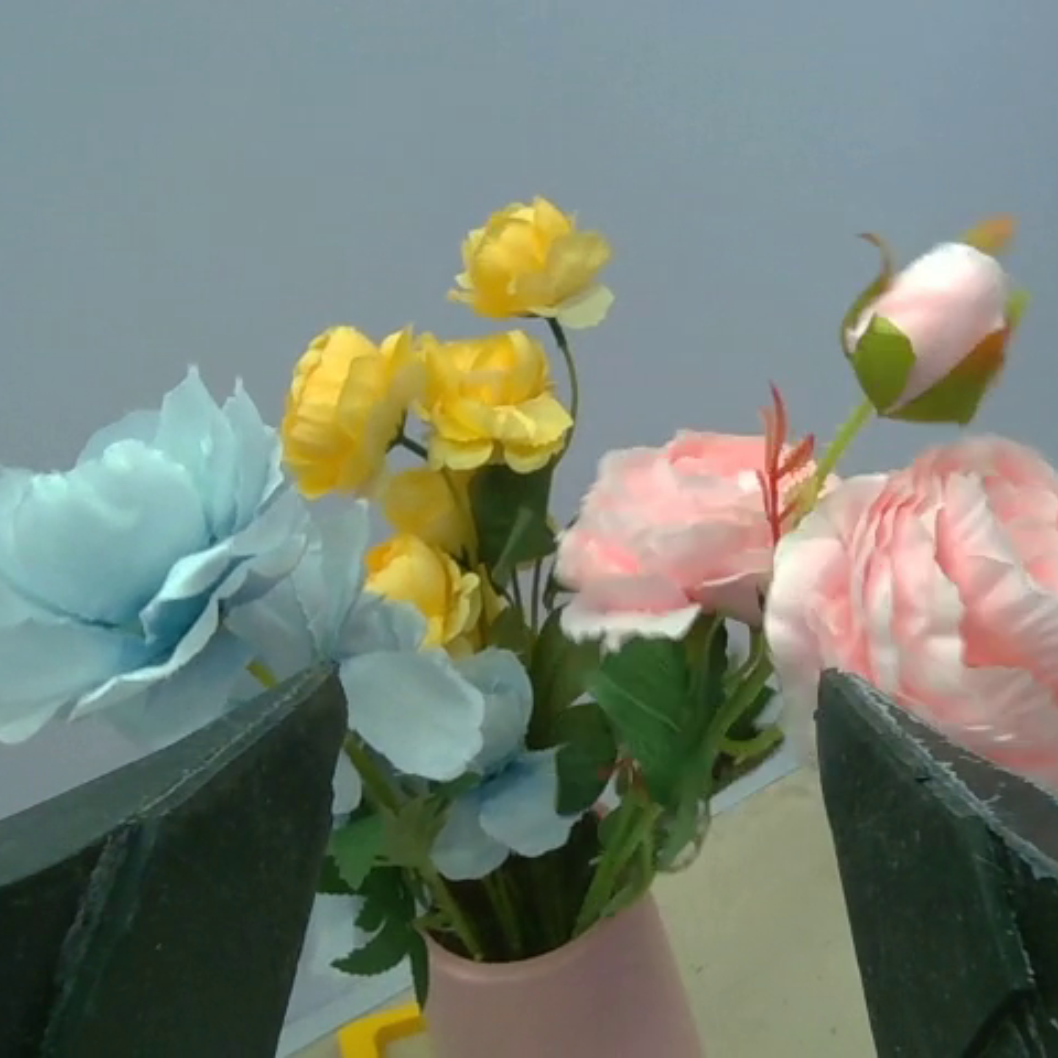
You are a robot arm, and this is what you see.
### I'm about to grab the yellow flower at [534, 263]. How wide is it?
roughly 0.049 metres

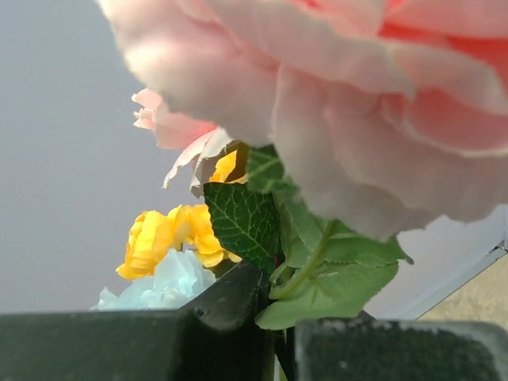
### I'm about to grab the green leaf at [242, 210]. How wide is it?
roughly 0.018 metres

